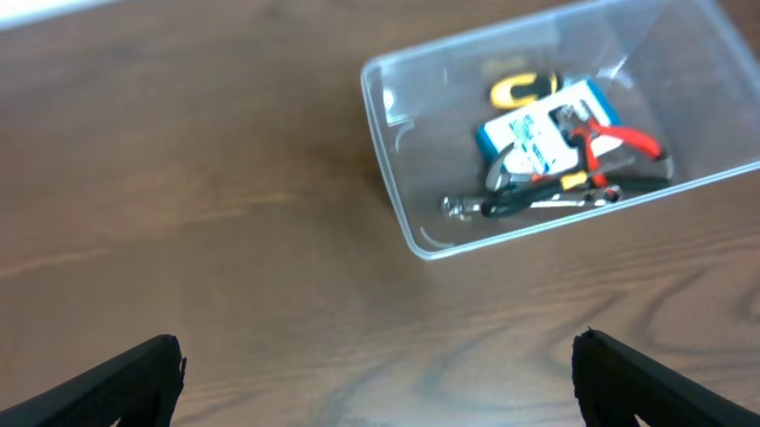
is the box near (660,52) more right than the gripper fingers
Yes
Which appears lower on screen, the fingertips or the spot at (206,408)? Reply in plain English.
In the 2D image, the spot at (206,408) appears lower than the fingertips.
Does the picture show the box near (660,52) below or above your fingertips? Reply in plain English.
The box near (660,52) appears above the fingertips in the picture.
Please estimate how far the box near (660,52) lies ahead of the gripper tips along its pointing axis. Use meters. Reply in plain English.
Depth-wise, along the approach, the box near (660,52) lies in front of the fingers by 0.344 meters.
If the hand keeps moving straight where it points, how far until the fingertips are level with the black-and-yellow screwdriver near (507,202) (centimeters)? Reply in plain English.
Moving straight along its axis, the tool tip reaches the level of the black-and-yellow screwdriver near (507,202) after 27.1 centimeters.
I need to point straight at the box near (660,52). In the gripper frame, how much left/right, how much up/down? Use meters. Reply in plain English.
The in-plane displacement from the gripper axis to the box near (660,52) amounts to 0.277 meters right and 0.050 meters up.
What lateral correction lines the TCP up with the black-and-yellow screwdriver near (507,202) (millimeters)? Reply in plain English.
Seen from the wrist camera, the black-and-yellow screwdriver near (507,202) is offset from the fingertips by 120 millimeters right.
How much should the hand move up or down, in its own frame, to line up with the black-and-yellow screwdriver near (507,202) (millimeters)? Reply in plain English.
The up/down move of the end effector in its own frame that lines it up with the black-and-yellow screwdriver near (507,202) is 82 millimeters down.
